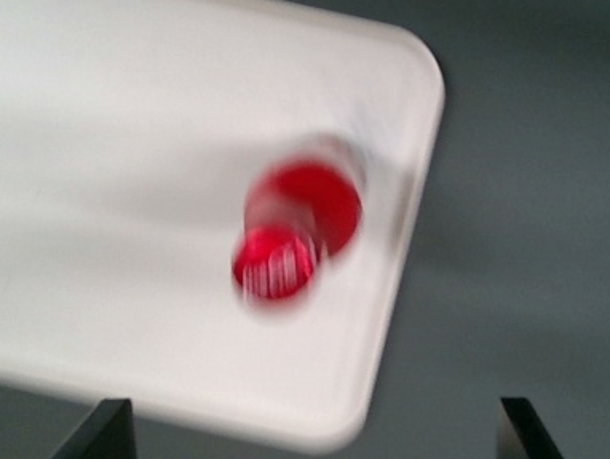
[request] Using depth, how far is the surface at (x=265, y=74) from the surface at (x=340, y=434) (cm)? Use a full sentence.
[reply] Going straight from the surface at (x=265, y=74) to the surface at (x=340, y=434) covers 24.1 cm.
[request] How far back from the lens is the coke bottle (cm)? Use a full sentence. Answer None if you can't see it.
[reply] Along the camera's viewing axis, the coke bottle is 20.3 cm out.
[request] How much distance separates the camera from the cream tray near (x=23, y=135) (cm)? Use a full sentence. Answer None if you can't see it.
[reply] The photo places the cream tray near (x=23, y=135) at a depth of 38.7 cm.
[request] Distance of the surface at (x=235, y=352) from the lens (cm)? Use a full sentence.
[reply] The surface at (x=235, y=352) appears at a camera distance of 40.9 cm.
